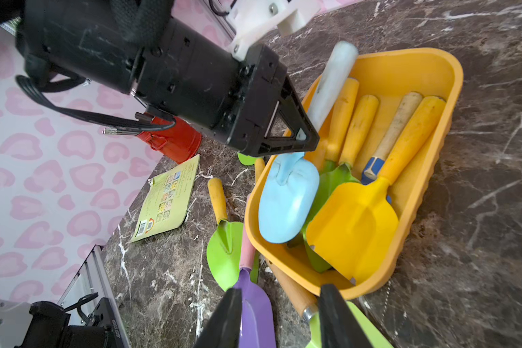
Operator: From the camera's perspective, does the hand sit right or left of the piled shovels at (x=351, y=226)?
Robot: left
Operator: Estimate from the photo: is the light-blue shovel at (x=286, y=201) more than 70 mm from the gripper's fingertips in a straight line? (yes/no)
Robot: yes
